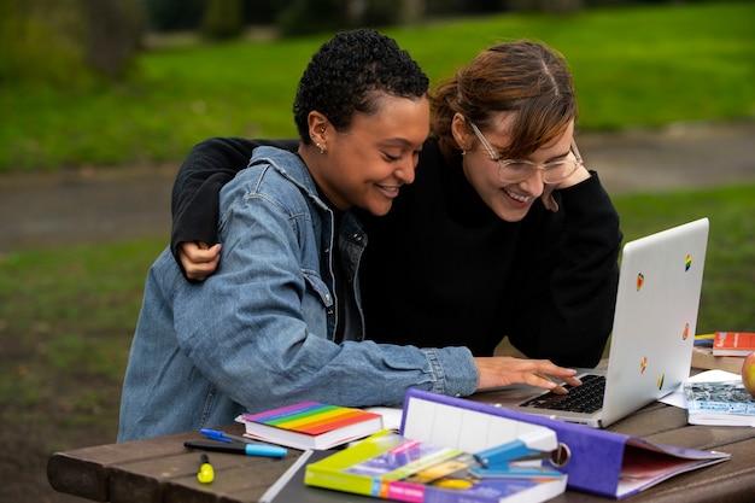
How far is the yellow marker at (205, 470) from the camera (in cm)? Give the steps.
Opposite edges: (207, 455), (201, 483)
Real size across the view ~ 5.1 cm
Size in the image = sqrt((207 - 201)**2 + (483 - 455)**2) = 29 px
Focal length ~ 1250 px
Distance = focal length * real size / size in the image = 1250 * 5.1 / 29 = 219.8 cm
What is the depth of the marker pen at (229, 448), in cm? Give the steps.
Opposite edges: (185, 442), (287, 453)
Real size across the view ~ 19.3 cm
Size in the image = sqrt((287 - 185)**2 + (453 - 442)**2) = 103 px
Distance = focal length * real size / size in the image = 1250 * 19.3 / 103 = 234.2 cm
